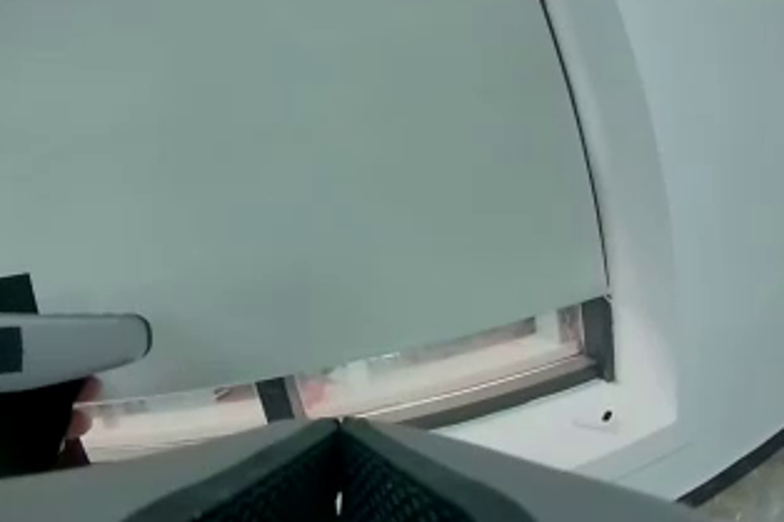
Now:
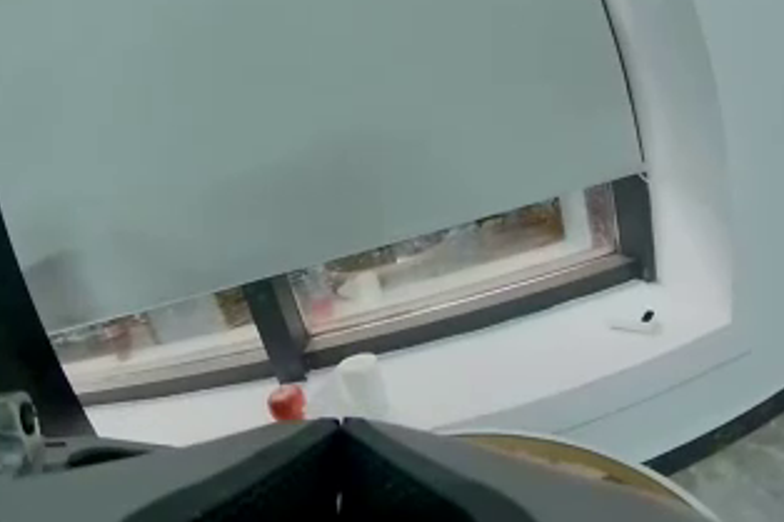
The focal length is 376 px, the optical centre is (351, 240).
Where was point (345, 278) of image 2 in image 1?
[337, 367]
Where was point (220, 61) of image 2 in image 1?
[254, 181]
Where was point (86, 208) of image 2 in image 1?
[108, 295]
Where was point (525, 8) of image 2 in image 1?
[519, 157]
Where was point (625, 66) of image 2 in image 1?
[597, 205]
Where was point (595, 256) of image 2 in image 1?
[564, 355]
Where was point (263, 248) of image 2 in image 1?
[280, 350]
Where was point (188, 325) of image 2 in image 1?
[193, 405]
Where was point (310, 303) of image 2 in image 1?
[306, 385]
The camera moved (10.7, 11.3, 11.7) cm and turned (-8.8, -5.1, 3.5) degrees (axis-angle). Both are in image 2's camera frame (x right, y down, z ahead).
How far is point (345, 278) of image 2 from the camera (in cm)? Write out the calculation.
Same point in image 1: (337, 367)
Lens distortion: small
Without the rotation = (337, 367) rotated by (8.8, 5.1, -3.5) degrees = (376, 305)
Parallax in x = 376 - 345 = 31 px
Pixels from centre = 376 - 351 = 25 px
Depth = (focal length × move right - pixels from centre × move ahead) / parallax = (376 × 10.7 - 25 × 11.7) / 31 = (4023.2 - 292.5) / 31 = 3730.7 / 31 = 120.3 cm
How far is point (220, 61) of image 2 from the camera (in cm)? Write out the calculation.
Same point in image 1: (254, 181)
Lens distortion: too large to triangulate
Depth ≈ 69.2 cm
